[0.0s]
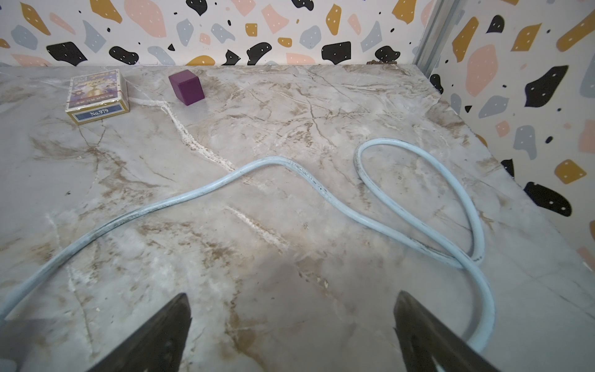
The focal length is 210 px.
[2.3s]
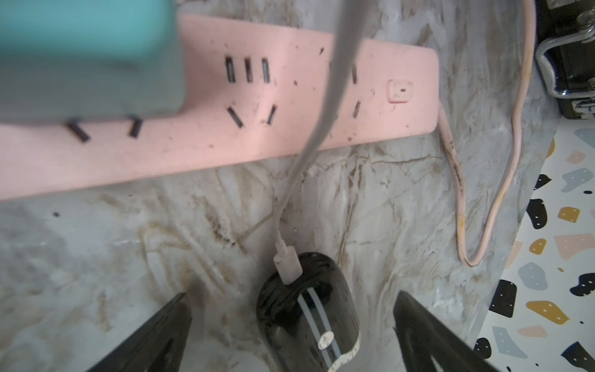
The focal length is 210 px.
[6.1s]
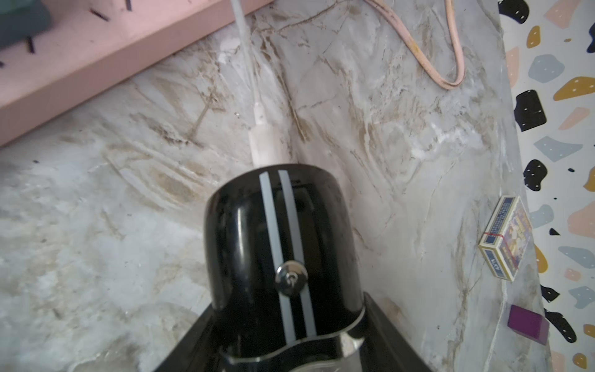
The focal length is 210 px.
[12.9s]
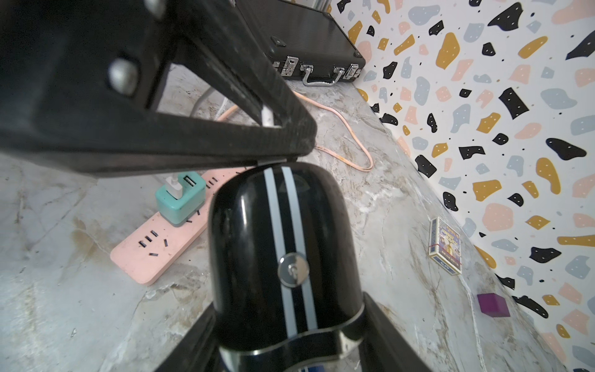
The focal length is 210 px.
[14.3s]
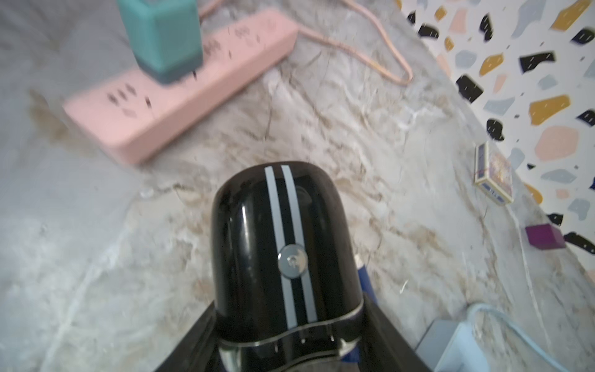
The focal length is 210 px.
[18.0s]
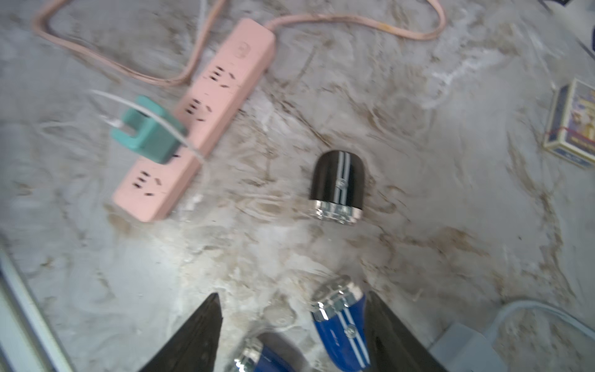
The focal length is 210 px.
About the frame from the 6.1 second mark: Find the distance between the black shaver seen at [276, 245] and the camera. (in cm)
7.0 centimetres

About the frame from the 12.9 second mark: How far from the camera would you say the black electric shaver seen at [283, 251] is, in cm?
7.0 centimetres

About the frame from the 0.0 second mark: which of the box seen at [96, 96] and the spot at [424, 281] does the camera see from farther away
the box seen at [96, 96]

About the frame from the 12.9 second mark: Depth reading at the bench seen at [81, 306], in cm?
18.6 centimetres

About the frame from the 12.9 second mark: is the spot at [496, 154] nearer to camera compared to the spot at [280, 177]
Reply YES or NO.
NO

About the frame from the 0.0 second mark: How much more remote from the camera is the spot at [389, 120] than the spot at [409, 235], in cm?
9.8 centimetres

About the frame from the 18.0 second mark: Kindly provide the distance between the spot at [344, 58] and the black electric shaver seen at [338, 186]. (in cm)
16.3 centimetres

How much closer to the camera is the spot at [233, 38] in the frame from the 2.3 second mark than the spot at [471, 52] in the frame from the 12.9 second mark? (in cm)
34.7 centimetres

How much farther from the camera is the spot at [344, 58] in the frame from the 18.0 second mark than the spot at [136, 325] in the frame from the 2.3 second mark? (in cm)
16.7 centimetres

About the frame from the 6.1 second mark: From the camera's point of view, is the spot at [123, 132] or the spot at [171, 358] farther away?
the spot at [123, 132]

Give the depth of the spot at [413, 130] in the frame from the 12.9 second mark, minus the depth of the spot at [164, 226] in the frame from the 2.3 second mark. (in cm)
43.7 centimetres

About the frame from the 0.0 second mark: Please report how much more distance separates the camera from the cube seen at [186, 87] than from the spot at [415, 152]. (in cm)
3.9 centimetres

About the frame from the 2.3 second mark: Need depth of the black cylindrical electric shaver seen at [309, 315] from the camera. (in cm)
10.5 centimetres

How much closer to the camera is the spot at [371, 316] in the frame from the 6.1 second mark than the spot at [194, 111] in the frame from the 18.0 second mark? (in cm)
13.8 centimetres

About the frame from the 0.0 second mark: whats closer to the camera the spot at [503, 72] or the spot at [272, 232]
the spot at [272, 232]

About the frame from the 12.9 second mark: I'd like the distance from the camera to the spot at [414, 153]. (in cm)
54.6 centimetres

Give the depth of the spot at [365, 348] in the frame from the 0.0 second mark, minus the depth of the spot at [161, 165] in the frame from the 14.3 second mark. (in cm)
-3.5 centimetres

